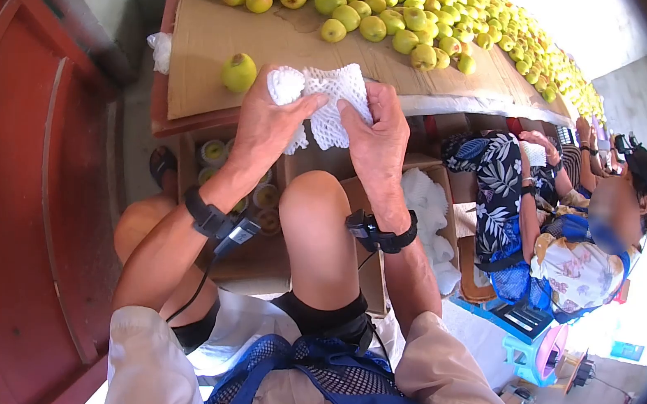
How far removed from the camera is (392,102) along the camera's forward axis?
0.883 ft

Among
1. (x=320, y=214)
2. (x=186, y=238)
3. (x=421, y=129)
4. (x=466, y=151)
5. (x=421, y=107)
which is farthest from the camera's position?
(x=421, y=129)

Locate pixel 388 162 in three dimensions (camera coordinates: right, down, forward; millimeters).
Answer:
(74, -44, 279)

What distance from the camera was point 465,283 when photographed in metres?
0.716

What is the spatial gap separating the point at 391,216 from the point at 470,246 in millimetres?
594

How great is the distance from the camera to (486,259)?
24.78 inches

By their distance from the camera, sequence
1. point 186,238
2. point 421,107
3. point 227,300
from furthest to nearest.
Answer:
point 421,107 > point 227,300 > point 186,238

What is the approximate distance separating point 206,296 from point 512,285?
2.567 ft

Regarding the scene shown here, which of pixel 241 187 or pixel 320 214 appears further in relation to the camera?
pixel 320 214

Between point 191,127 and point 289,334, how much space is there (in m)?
0.430

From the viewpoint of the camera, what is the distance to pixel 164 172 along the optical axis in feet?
2.213

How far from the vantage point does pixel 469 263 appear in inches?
28.35

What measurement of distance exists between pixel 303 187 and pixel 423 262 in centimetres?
20.4

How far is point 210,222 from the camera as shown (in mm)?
263

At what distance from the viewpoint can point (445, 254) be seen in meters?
0.674

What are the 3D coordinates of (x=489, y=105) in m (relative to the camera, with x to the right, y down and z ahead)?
(0.483, -0.278, 0.570)

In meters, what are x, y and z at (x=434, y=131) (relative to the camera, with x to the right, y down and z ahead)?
(0.445, -0.280, 0.905)

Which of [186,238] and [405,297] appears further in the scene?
[405,297]

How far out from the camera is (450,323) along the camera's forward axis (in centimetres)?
94.0

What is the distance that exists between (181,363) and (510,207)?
0.782m

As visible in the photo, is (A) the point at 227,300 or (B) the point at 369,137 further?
(A) the point at 227,300

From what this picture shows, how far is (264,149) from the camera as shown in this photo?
0.853 feet

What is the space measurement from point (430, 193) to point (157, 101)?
0.722m
